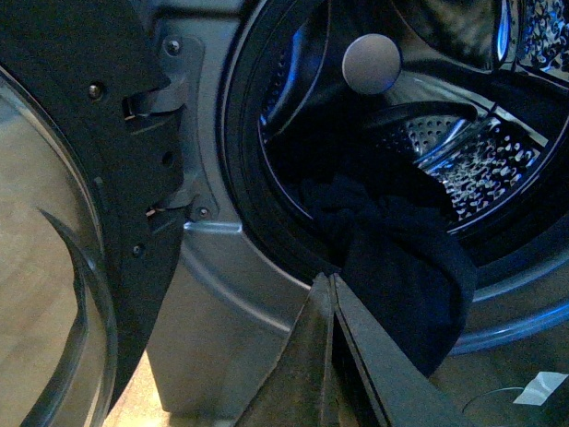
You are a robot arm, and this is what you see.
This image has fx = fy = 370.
In this photo, of the surface at x=425, y=119 and the surface at x=278, y=192, the one closer to the camera is the surface at x=278, y=192.
The straight-line distance between the surface at x=126, y=411 and the surface at x=346, y=136 is 629 millimetres.
Of the surface at x=113, y=91 and the surface at x=346, y=136, the more remote from the camera is the surface at x=346, y=136.
From the lens, the surface at x=126, y=411 is about 586 millimetres away.
The surface at x=230, y=266 has a depth from the camera of 390 millimetres.
By my estimate, the surface at x=444, y=56 is 670 millimetres from the camera.
The direct distance between the surface at x=230, y=266 and the surface at x=444, y=56 works out to 566 millimetres.
